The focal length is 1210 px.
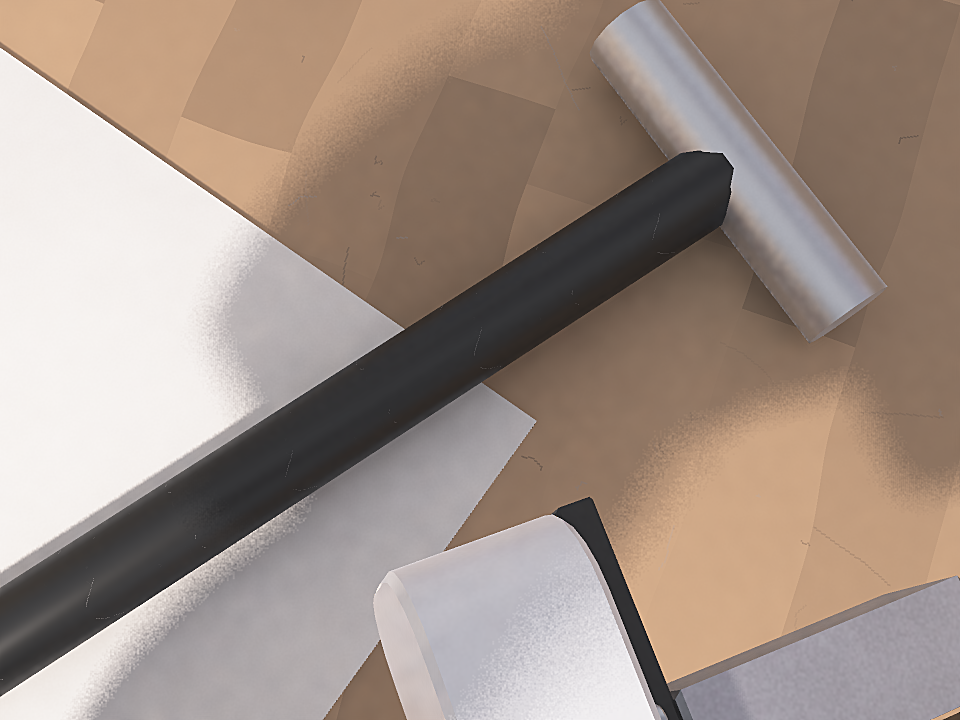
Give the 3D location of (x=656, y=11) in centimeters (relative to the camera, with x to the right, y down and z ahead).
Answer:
(5.3, -10.4, 36.0)

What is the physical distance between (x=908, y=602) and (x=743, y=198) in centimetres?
18.6

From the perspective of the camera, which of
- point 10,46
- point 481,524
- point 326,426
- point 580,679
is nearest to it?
point 580,679

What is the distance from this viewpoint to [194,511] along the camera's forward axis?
1.052 ft

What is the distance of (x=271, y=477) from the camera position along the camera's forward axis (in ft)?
1.064

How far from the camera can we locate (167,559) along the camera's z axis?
32.0 cm

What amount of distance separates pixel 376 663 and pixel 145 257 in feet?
0.457

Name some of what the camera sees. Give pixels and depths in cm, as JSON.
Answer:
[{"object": "hammer", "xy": [470, 339], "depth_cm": 33.4}]

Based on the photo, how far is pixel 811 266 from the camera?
0.340 meters

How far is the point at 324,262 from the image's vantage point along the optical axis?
1.206ft

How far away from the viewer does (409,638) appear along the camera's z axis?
164mm

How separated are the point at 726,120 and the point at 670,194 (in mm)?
28

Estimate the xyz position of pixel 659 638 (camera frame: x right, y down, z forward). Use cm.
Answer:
(5.1, 7.8, 34.0)

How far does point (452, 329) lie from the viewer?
33.4 cm

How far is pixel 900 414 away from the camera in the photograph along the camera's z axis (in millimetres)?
357

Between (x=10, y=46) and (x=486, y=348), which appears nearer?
(x=486, y=348)

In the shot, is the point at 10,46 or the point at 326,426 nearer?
the point at 326,426

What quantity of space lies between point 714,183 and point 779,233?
23mm
